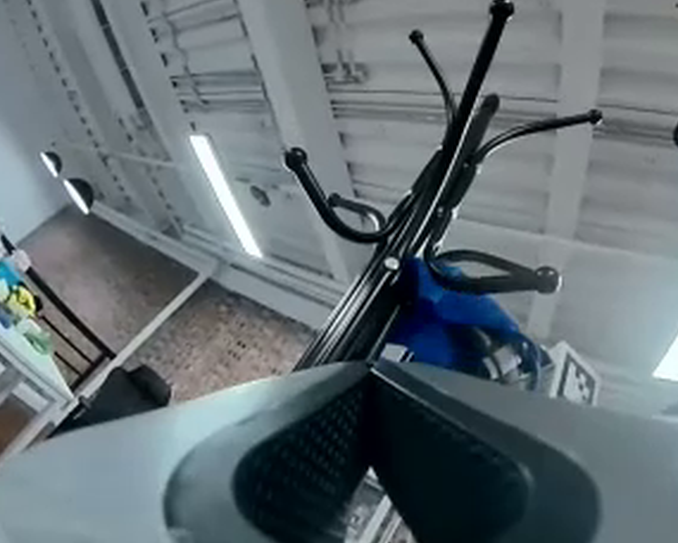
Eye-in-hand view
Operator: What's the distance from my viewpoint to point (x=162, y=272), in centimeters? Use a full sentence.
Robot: Point (x=162, y=272) sits 472 centimeters from the camera.
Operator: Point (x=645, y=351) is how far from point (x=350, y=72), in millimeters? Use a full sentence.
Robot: The 3D distance between point (x=350, y=72) and point (x=645, y=351) comes to 3008 millimeters.
